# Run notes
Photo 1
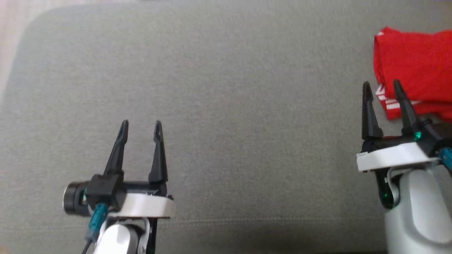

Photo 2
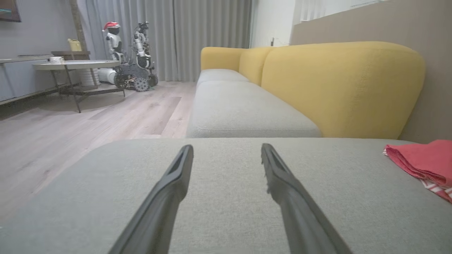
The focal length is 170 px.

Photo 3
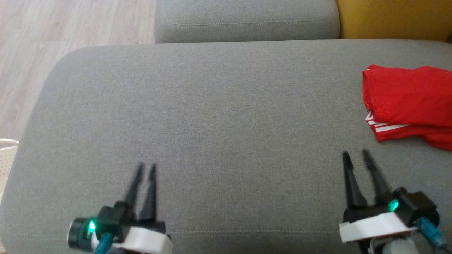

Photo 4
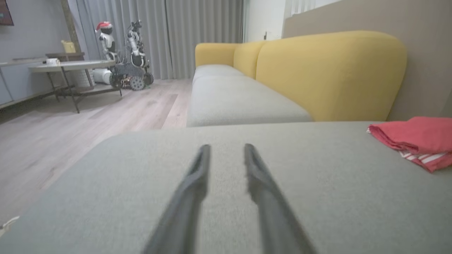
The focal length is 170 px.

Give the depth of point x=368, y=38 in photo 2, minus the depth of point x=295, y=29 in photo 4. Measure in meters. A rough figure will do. -0.7 m
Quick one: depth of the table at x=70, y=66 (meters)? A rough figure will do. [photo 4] 1.5 m
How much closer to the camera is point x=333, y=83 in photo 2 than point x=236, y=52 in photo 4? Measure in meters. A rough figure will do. 1.8 m
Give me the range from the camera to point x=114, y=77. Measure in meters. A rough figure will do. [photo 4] 2.6 m
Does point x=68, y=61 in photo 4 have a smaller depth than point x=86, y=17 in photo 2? yes
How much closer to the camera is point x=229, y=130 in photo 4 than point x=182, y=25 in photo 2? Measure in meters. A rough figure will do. 2.7 m
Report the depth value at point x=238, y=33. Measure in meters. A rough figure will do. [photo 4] 3.4 m
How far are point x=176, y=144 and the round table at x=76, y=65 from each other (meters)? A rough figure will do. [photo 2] 1.8 m
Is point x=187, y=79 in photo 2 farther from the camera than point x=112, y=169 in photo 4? yes
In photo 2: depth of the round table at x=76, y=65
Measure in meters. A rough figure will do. 1.5 m
